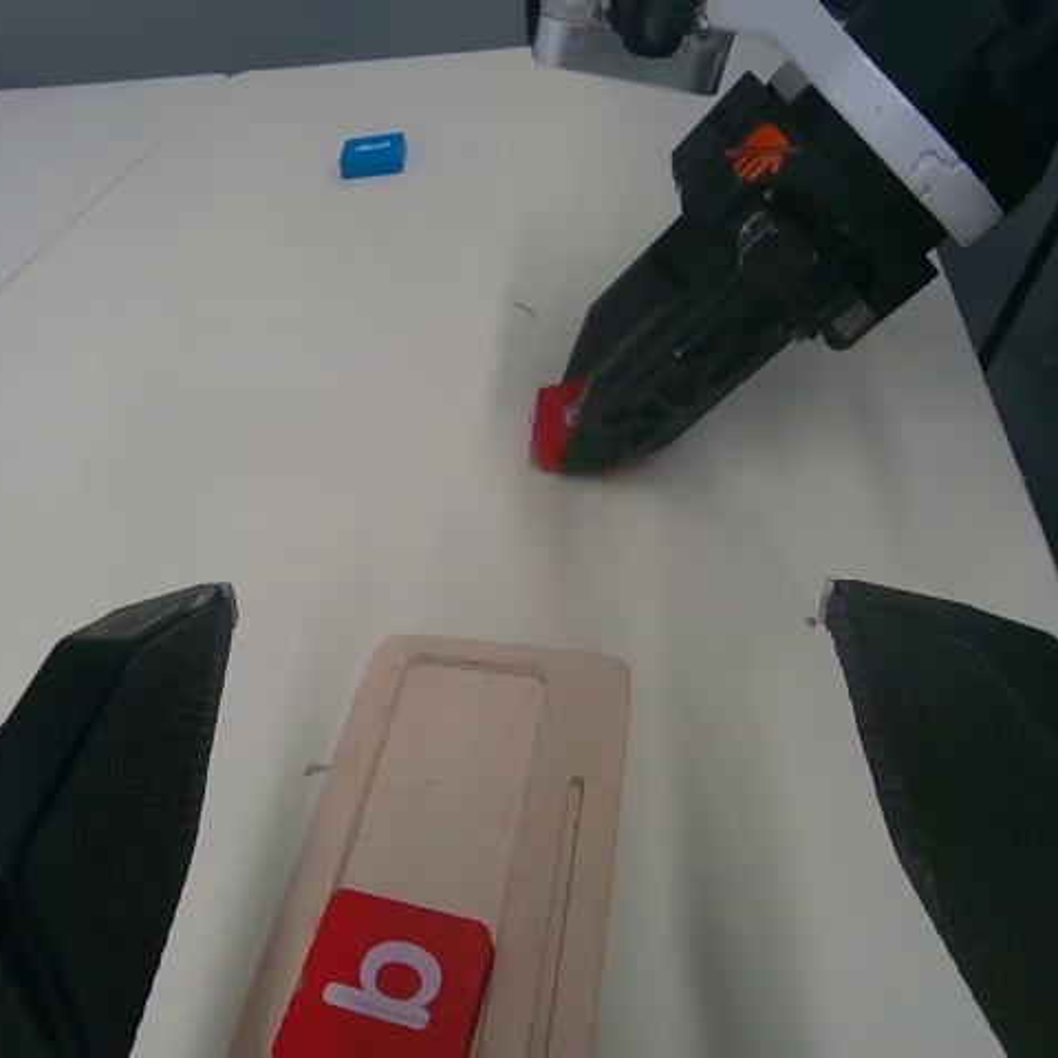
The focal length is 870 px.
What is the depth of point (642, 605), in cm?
21.1
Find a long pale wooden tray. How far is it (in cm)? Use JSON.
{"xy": [472, 792], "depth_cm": 17.7}
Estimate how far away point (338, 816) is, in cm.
17.5
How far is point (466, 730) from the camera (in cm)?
18.8
